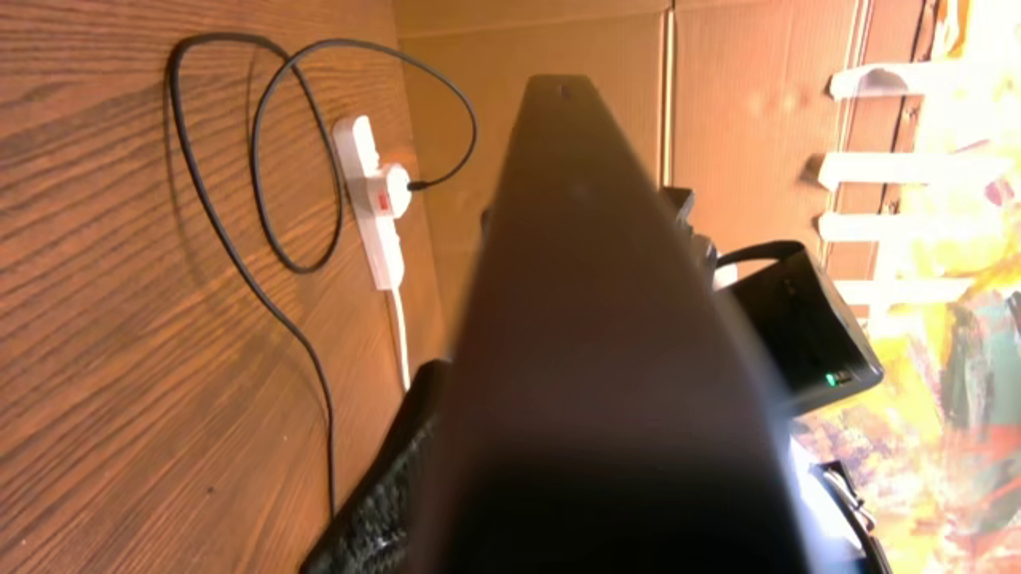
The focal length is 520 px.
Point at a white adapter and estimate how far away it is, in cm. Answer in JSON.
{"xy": [377, 184], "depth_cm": 55.5}
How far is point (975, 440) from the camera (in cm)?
116.4
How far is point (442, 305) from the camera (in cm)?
101.5
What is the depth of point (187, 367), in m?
0.295
